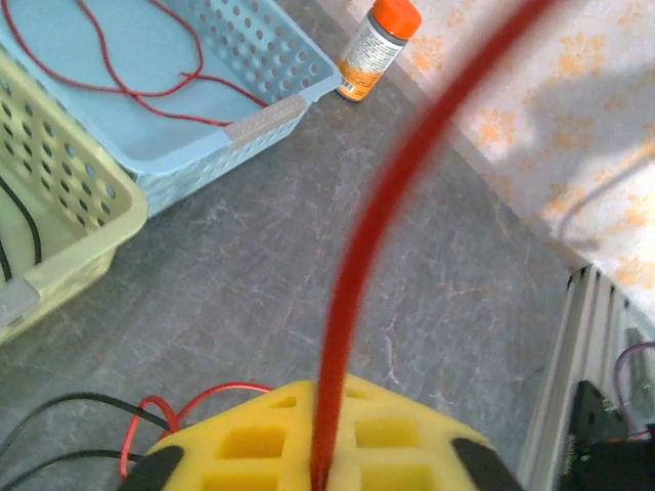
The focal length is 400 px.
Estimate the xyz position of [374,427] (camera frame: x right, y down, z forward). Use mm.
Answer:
(9, 32, 71)

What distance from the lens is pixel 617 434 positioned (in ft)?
1.350

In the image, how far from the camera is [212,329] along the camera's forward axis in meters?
0.269

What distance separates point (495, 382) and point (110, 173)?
0.361 metres

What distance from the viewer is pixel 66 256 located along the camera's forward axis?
0.550ft

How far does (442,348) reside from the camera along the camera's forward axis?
14.29 inches

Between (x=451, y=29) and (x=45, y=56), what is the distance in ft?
1.539

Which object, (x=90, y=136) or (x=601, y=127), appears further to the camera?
(x=601, y=127)

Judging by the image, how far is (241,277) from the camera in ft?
0.974

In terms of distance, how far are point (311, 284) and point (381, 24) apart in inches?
10.76

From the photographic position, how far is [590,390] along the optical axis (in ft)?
1.381

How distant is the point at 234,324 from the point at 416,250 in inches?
8.19

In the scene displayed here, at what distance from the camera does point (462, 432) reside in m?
0.065

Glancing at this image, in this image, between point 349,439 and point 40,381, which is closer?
point 349,439

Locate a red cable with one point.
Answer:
[381,225]

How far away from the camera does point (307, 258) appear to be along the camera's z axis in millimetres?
336

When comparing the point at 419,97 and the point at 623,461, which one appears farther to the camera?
the point at 419,97

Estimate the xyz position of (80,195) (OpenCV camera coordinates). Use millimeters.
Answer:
(-135, -28, 222)

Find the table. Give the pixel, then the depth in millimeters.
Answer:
(307, 266), 332 millimeters
